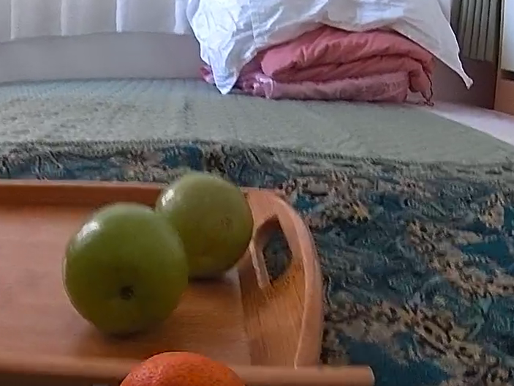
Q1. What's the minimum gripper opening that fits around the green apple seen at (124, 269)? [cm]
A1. 5.5 centimeters

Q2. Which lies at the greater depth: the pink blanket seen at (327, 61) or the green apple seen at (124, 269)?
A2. The pink blanket

